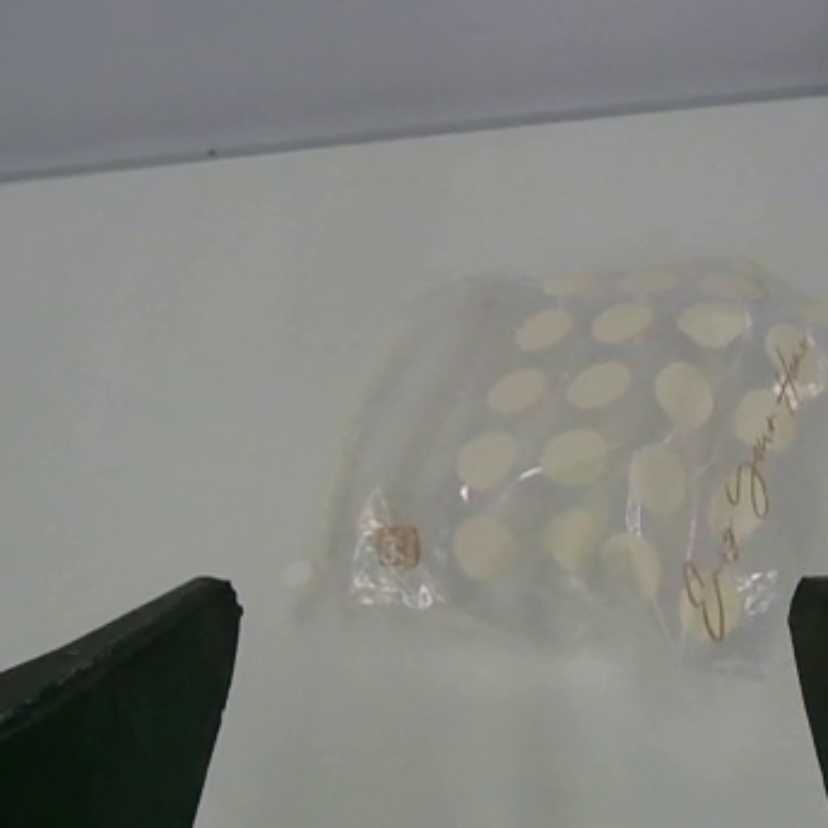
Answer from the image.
camera to the zip-top bag at (607, 446) distance pls
Round it.
Answer:
0.54 m
State the lateral offset of the zip-top bag at (607, 446) with respect to the gripper tips. Round it.
Answer:
right: 0.05 m
